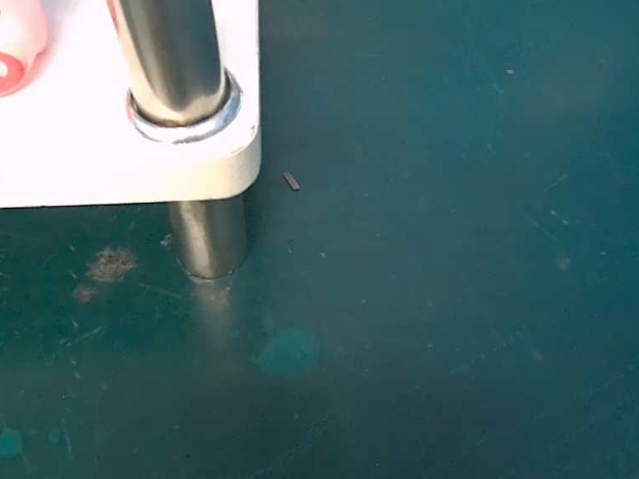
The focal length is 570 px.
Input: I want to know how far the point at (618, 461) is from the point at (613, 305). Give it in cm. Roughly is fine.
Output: roughly 5 cm
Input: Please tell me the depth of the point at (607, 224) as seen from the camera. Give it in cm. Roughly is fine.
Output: It's about 21 cm away.
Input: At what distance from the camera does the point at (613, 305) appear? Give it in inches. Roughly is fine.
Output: It's about 8 in away.
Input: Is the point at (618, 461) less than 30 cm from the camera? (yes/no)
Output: yes
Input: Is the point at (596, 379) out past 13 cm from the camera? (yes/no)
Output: yes
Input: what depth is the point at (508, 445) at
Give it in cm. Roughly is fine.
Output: Depth: 17 cm.
